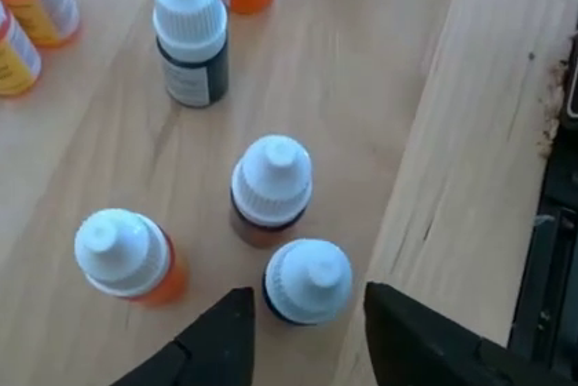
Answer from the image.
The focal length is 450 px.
Prompt: fingers to the white cap how far
Response: Around 2.5 cm

